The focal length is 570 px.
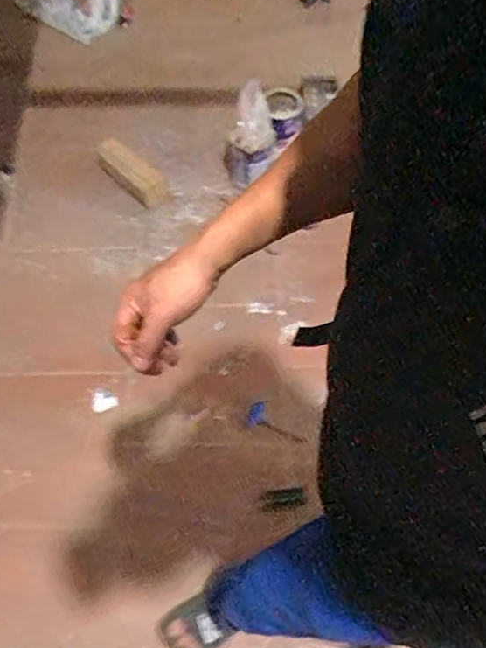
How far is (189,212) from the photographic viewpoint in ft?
5.717

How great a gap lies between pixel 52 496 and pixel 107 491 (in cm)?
13.8

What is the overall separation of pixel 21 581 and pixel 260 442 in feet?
2.171

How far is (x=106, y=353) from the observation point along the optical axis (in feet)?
5.612

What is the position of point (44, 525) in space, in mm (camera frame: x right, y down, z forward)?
(-500, 508, 1344)

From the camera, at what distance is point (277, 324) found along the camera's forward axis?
1.548 meters

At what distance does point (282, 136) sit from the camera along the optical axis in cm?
173.6

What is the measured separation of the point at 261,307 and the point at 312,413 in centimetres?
33.8

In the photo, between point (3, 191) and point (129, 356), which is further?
point (3, 191)

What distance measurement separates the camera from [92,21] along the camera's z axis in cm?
210.8

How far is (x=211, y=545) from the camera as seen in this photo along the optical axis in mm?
1337

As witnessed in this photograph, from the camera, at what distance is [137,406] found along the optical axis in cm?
144.1

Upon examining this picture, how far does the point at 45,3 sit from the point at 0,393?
142.1cm

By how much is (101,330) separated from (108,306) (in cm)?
8.1

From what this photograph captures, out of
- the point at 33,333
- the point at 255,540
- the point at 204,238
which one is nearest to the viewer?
the point at 204,238

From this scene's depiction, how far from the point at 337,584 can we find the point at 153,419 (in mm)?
906

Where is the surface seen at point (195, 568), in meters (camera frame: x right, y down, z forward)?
(-0.119, 0.600, 1.312)

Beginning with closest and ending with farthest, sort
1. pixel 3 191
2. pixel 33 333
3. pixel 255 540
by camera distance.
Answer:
pixel 255 540 < pixel 33 333 < pixel 3 191

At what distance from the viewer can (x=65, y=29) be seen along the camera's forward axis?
6.975 feet

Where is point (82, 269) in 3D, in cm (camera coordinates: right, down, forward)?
(-49.5, -15.3, 173.0)

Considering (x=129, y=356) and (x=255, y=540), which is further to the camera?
(x=255, y=540)

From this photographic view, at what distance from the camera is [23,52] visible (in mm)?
2177
